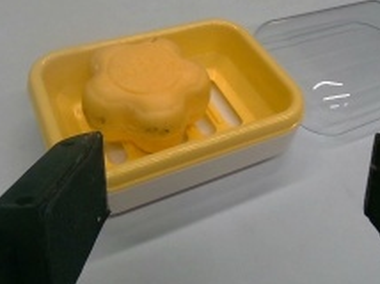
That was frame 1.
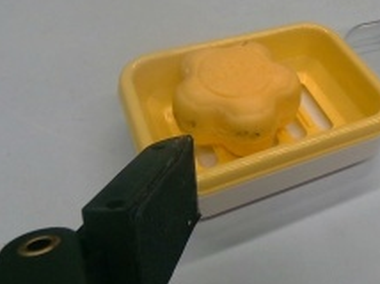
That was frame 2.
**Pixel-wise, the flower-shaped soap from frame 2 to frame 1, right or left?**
Left.

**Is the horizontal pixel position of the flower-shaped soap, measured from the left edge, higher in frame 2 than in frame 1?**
Yes.

